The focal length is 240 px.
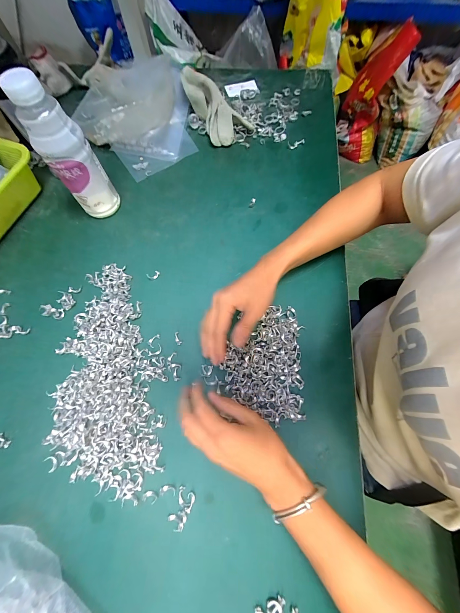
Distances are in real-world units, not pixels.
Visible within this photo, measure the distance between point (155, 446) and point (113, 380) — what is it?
102 millimetres

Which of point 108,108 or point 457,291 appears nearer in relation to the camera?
point 457,291

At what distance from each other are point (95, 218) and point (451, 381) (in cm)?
54.4

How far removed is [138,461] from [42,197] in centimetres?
50.5

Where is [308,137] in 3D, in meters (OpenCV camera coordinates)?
(0.166, -0.358, 0.499)

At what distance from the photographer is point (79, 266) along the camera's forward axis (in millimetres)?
408

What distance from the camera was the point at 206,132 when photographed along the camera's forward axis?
51.7 centimetres

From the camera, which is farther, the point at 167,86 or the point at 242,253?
the point at 167,86

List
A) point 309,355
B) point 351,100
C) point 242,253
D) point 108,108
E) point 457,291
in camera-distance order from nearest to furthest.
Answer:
point 457,291, point 309,355, point 242,253, point 108,108, point 351,100

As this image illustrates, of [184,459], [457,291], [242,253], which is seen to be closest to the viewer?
[457,291]

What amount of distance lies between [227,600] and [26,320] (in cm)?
44.3

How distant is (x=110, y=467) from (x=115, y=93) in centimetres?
75.6

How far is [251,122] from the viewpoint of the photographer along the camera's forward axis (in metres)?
0.526

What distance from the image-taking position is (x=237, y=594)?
0.250m

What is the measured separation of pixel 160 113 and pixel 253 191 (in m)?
0.266

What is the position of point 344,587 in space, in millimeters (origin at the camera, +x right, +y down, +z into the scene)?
(96, 235, 197)

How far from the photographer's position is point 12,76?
0.874 feet

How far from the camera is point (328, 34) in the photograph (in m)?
1.017

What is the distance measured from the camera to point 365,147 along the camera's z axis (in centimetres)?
144.6

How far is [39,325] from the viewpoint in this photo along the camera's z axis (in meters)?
0.365

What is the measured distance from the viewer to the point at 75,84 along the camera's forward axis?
58.0 cm

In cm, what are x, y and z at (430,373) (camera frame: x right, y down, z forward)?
(16.6, 5.5, 19.4)
